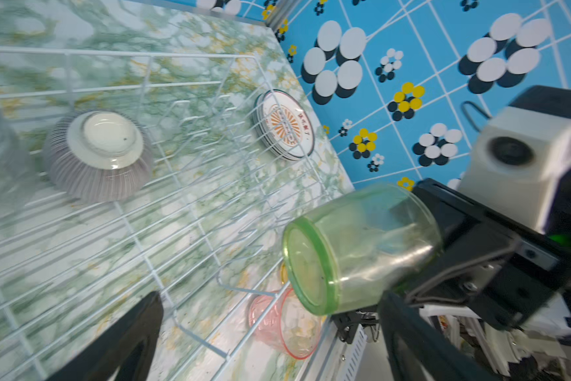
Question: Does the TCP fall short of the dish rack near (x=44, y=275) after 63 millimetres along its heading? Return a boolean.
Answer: true

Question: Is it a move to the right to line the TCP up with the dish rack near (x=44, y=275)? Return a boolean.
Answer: false

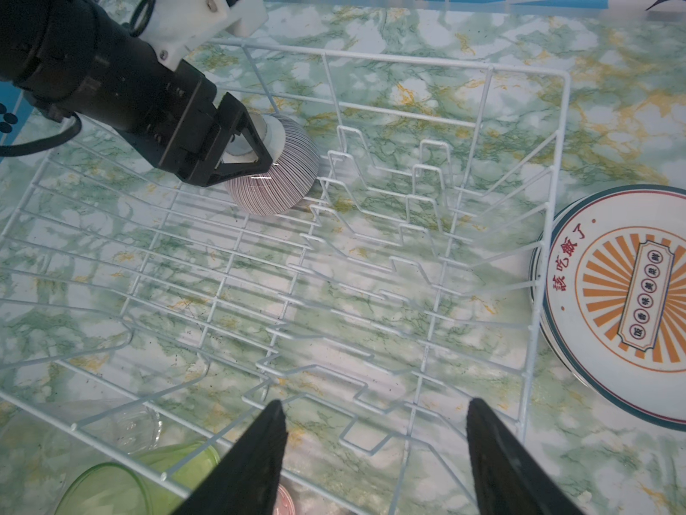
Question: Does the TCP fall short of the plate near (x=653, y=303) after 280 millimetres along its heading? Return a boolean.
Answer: false

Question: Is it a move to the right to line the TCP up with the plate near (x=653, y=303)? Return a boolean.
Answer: true

